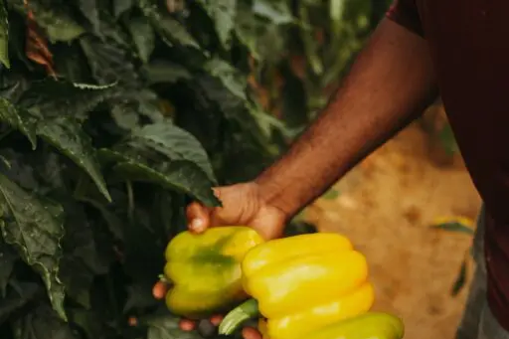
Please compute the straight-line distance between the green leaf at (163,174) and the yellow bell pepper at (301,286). The distance is about 14.8 centimetres.
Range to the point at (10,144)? Around 106.5 centimetres.
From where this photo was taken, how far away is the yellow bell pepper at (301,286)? 107.9 centimetres.
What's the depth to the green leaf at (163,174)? Roughly 107.7 centimetres from the viewpoint.
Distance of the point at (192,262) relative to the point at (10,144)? Looks like 18.4 centimetres.
